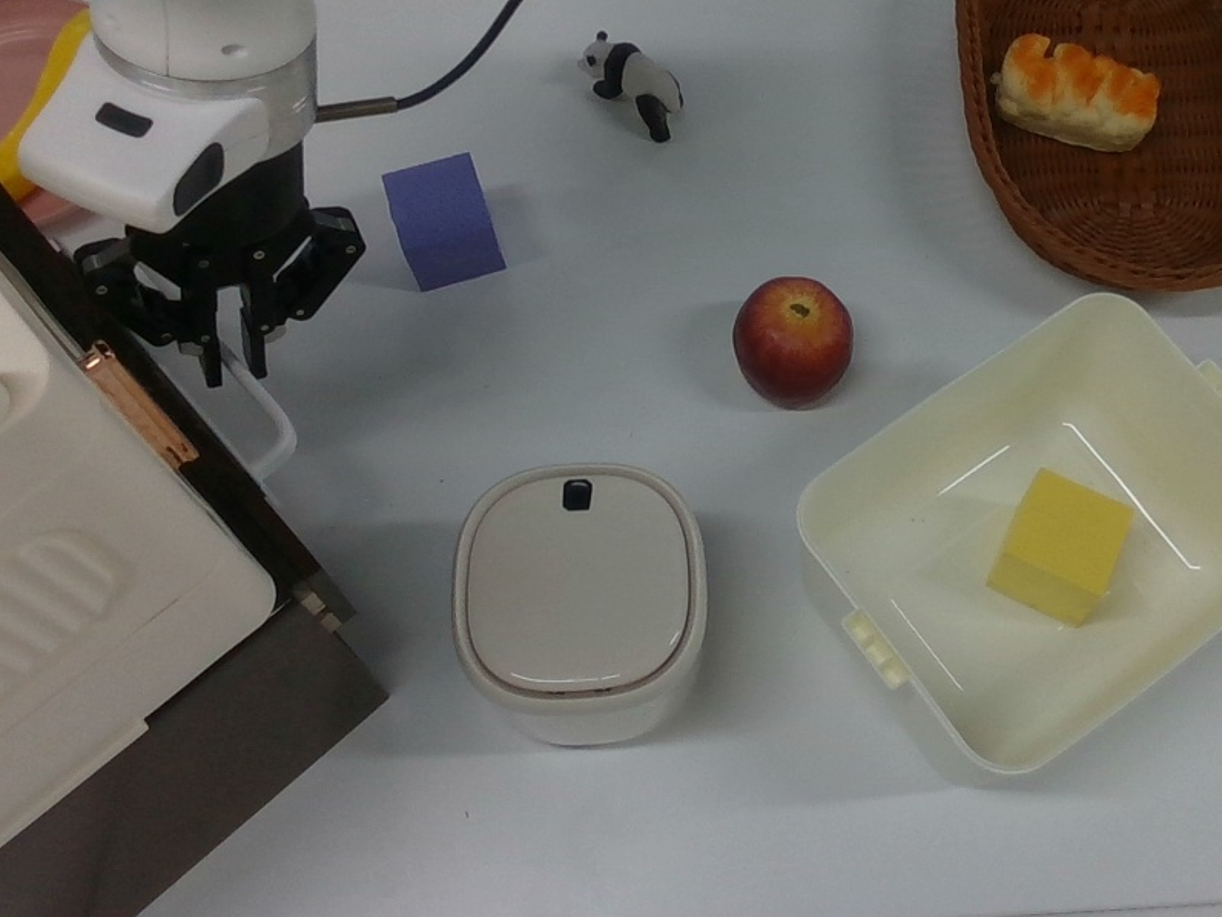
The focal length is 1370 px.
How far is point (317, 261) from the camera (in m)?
0.697
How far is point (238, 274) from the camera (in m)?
0.672
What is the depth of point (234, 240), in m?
0.618
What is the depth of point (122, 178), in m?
0.529
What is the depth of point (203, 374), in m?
0.722
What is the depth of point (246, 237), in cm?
62.0
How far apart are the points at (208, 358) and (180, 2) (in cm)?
24.5
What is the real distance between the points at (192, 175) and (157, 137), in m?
0.020
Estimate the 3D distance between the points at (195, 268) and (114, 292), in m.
0.040
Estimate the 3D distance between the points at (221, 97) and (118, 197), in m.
0.057
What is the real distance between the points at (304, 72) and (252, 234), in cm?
8.8
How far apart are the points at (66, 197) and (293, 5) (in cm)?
11.6
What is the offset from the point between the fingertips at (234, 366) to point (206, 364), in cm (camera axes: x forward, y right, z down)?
-2.0, -0.7, -0.1
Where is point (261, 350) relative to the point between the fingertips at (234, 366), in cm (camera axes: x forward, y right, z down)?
-1.6, 2.1, -0.8
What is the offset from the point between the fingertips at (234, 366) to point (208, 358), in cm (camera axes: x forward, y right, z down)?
-3.0, -0.2, -0.4
